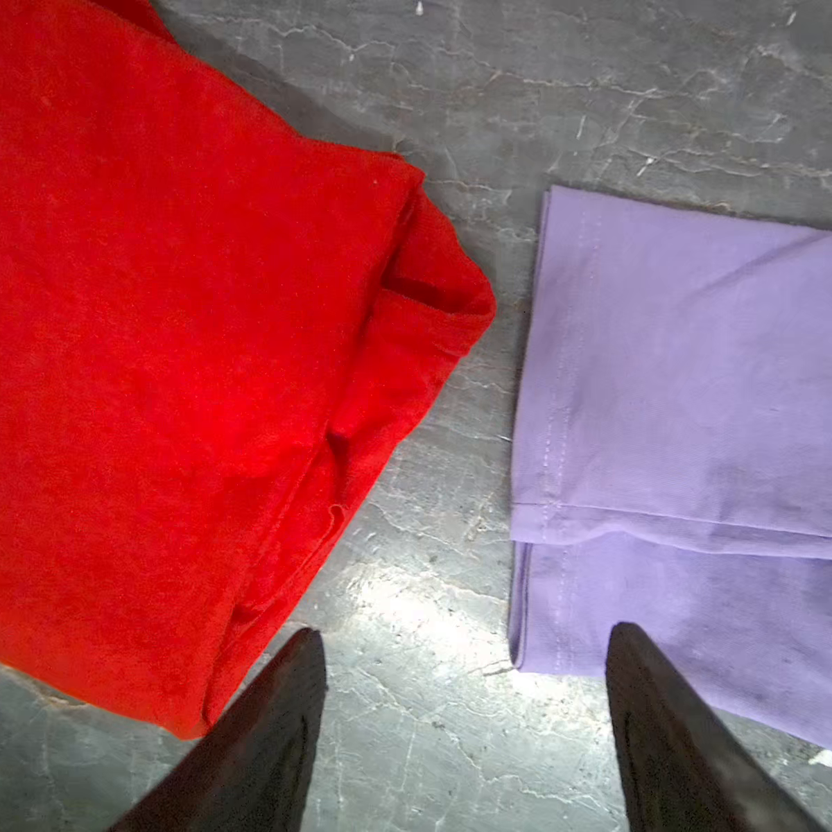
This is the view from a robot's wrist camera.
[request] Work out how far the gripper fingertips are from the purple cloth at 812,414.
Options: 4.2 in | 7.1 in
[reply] 7.1 in
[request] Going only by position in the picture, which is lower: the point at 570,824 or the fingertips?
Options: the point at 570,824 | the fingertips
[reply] the point at 570,824
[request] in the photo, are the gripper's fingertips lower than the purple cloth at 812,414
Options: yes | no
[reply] yes
